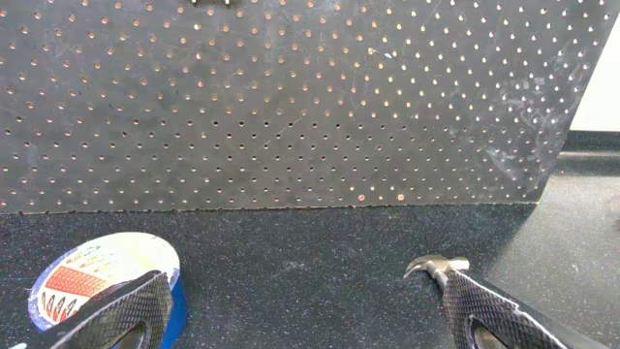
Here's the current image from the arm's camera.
Straight-line distance, gripper fingertips to the pegboard at (250,103)?
A) 18 centimetres B) 50 centimetres C) 35 centimetres D) 25 centimetres

D) 25 centimetres

what's the forward distance to the tape roll at (112,258) from the fingertips along the gripper's axis
A) 12 centimetres B) 25 centimetres

A) 12 centimetres

Lateral shift needed to align the end effector with the tape roll at (112,258)?
A) 16 centimetres right B) 16 centimetres left

B) 16 centimetres left

